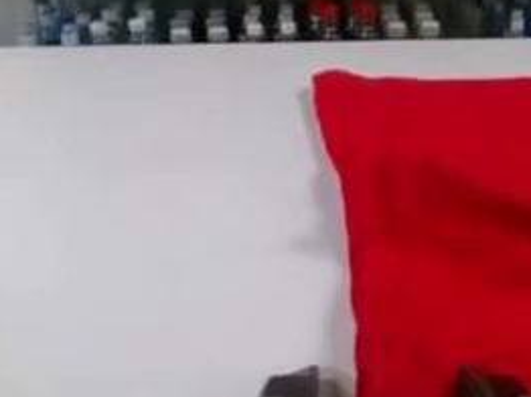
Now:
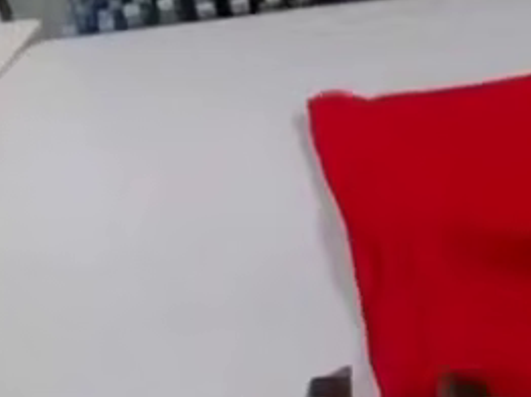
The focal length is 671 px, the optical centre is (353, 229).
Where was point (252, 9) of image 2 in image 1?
[231, 38]
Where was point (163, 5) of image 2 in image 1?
[134, 25]
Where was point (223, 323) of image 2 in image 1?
out of view
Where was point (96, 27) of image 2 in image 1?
[57, 40]
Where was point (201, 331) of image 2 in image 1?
out of view
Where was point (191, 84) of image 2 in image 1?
[142, 117]
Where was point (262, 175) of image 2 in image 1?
[219, 254]
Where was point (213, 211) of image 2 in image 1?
[143, 304]
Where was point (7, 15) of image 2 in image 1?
out of view
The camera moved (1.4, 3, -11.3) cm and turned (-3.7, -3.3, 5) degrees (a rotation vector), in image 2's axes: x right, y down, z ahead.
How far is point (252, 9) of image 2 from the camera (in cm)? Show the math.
Same point in image 1: (231, 38)
Lens distortion: small
Without the rotation = (231, 38) rotated by (3.7, 3.3, -5) degrees = (250, 2)
Disparity in y = 2 − 9 = -7 px, too small to triangulate
Depth by eye ≈ 145.0 cm
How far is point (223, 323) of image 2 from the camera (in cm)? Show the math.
Same point in image 1: out of view, so can't triangulate
Depth by eye ≈ 31.6 cm
